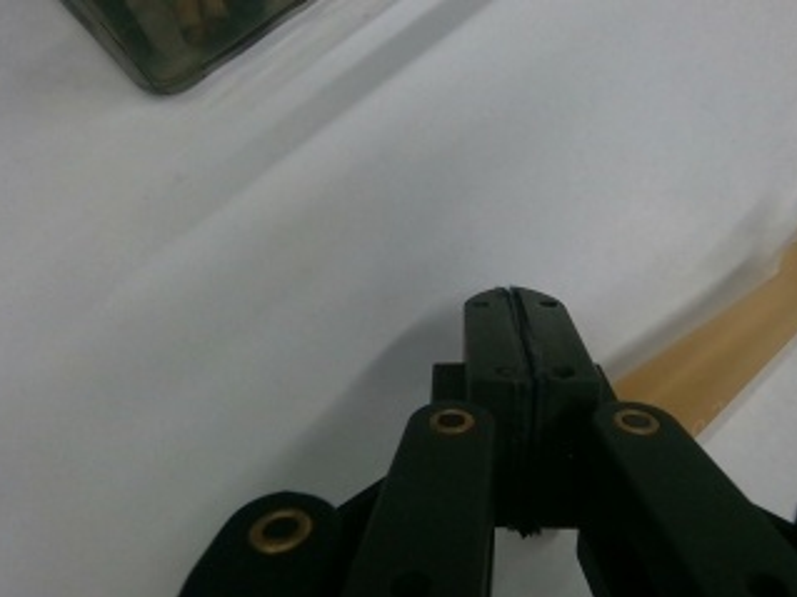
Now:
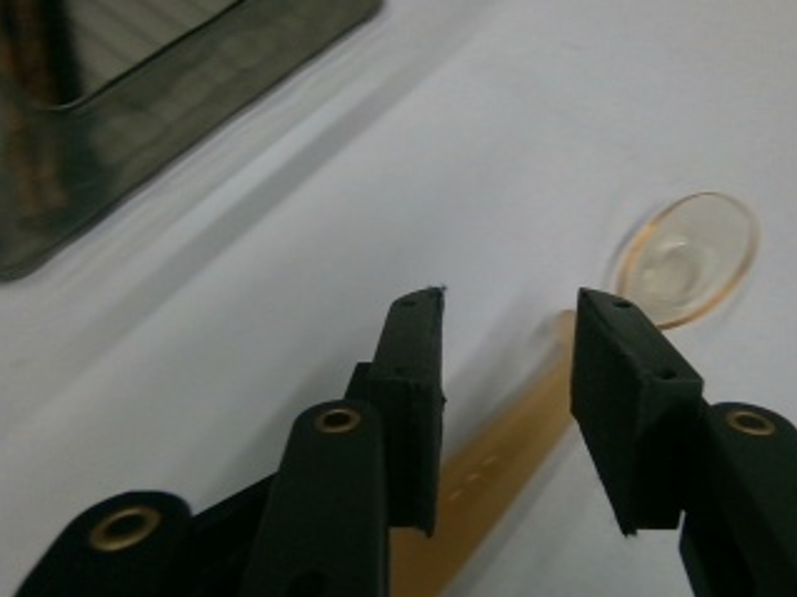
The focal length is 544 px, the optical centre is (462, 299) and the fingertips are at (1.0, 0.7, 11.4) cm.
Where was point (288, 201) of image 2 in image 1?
[448, 38]
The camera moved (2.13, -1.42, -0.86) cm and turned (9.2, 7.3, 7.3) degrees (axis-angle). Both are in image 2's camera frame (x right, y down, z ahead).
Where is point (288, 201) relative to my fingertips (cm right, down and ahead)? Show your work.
Same point in image 1: (448, 38)
Lens distortion: small
With the camera's turn undone = (448, 38) rotated by (-9.2, -7.3, -7.3) degrees = (355, 143)
Shift in x = 355 - 288 = 67 px
Pixels from centre = 355 - 462 = -107 px
Depth = (focal length * move right - pixels from centre * move ahead) / shift = (544 * 2.13 - (-107) * (-0.86)) / 67 = (1158.72 - 92.02) / 67 = 1066.7 / 67 = 15.9 cm
Right of the camera = (x - centre x) * depth / focal length = (288 - 462) * 15.9 / 544 = -5.1 cm
Down from the camera = (y - centre y) * depth / focal length = (201 - 299) * 15.9 / 544 = -2.9 cm
Offset = (right, down, depth) - fingertips = (-5.1, -2.9, 15.9) - (1.0, 0.7, 11.4) = (-6.1, -3.6, 4.5) cm
Between the fingers? no
